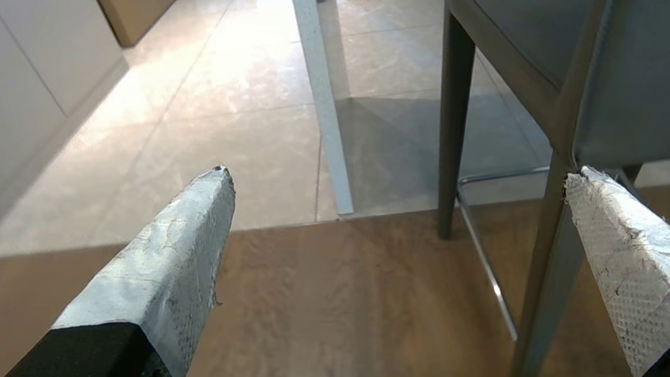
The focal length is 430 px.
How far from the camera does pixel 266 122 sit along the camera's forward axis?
1466 mm

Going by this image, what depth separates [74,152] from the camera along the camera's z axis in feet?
4.848

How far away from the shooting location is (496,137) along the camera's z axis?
1.222 m

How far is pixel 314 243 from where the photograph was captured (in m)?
1.021

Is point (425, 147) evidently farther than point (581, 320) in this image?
Yes

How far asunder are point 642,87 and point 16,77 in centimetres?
161.7

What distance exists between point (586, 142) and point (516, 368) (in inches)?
14.63

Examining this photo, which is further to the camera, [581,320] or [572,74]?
[581,320]

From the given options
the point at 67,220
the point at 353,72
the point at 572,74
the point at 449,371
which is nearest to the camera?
the point at 572,74

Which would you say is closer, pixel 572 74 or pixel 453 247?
pixel 572 74

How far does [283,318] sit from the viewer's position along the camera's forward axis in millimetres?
876

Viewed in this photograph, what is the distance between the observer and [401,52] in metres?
1.721

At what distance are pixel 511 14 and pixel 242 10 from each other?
2175mm

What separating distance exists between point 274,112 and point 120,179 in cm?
52.6

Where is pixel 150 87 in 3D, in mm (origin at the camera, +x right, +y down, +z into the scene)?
(-739, -406, 1791)

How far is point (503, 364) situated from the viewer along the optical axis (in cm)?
73.9

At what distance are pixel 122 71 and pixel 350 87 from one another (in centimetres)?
102.1

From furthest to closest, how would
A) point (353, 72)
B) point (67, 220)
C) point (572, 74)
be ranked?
1. point (353, 72)
2. point (67, 220)
3. point (572, 74)

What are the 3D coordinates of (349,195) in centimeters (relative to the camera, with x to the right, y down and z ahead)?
(3.7, 1.8, 103.9)

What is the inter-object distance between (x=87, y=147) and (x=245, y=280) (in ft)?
2.930

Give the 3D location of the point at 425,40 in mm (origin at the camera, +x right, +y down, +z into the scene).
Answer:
(376, -611, 1774)

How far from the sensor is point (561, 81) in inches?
12.74

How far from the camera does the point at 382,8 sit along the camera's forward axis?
2.104 m
